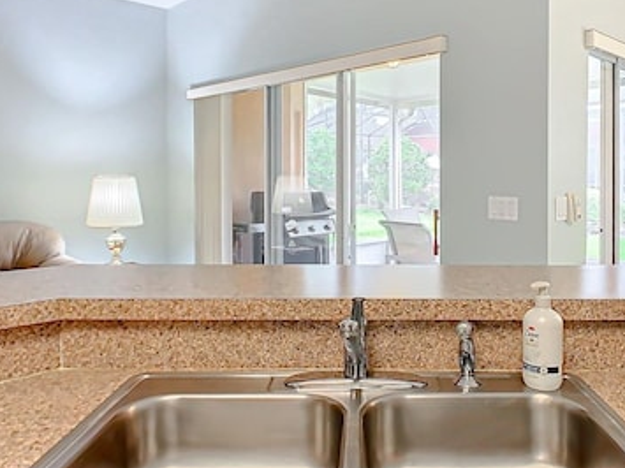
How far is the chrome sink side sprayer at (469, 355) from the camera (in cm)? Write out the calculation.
Edge pixels: (467, 321), (467, 391)
Actual span: about 12.1 cm
Span in pixels = 391 - 321 = 70 px
Focal length: about 590 px
Depth = focal length * actual span / span in pixels = 590 * 12.1 / 70 = 102.0 cm
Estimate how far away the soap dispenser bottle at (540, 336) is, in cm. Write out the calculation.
Edge pixels: (543, 281), (542, 391)
Actual span: about 18.4 cm
Span in pixels = sqrt((543 - 542)^2 + (391 - 281)^2) = 110 px
Depth = focal length * actual span / span in pixels = 590 * 18.4 / 110 = 98.7 cm
